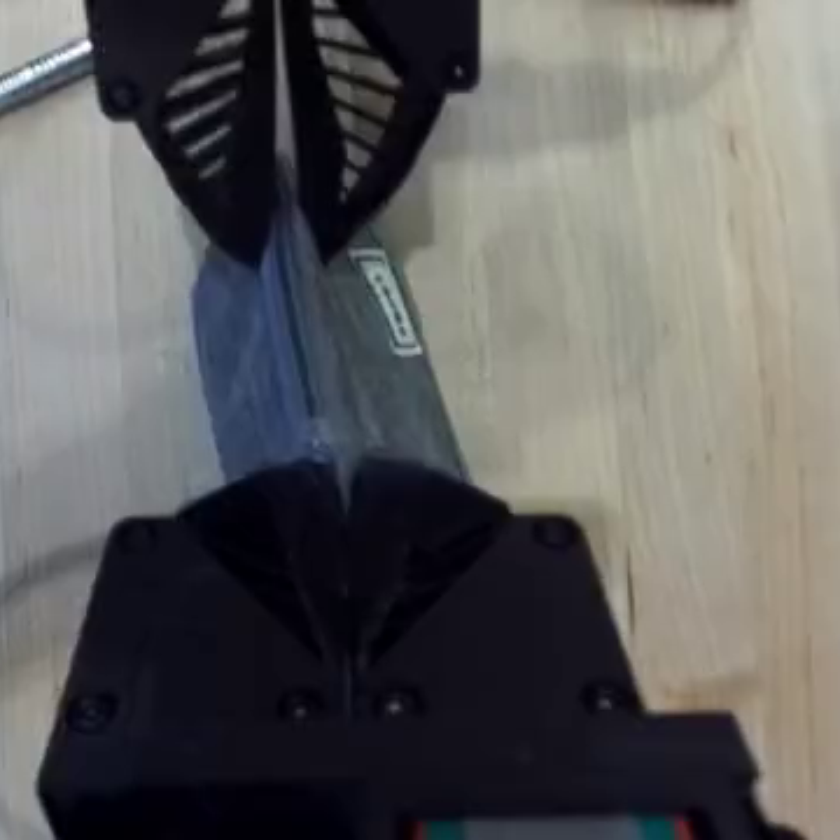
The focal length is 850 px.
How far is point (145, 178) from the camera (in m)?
0.32
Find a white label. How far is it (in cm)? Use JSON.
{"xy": [367, 257], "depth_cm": 25.8}
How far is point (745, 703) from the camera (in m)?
0.32
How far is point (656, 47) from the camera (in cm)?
33.0
